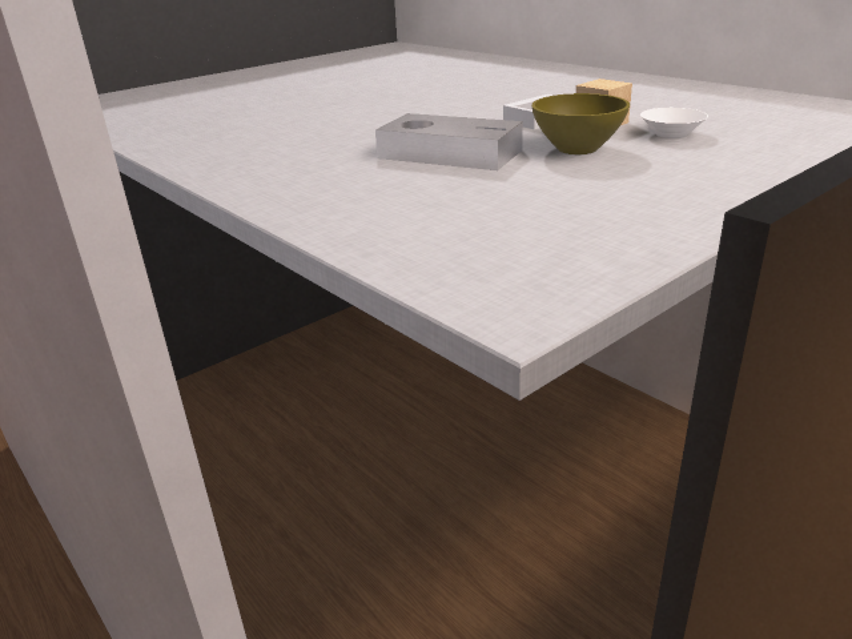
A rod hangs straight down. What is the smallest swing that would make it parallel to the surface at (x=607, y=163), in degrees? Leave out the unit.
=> 90
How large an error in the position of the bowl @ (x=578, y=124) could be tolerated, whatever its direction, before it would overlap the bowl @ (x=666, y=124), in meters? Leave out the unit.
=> 0.04
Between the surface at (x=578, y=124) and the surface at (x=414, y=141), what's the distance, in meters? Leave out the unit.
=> 0.19
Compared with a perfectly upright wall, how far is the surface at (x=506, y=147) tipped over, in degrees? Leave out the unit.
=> 0
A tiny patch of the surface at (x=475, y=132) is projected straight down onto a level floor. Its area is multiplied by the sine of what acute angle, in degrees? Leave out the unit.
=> 89
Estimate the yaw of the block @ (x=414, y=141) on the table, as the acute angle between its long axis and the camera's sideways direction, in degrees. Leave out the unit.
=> 26
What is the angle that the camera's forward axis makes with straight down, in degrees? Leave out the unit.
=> 60
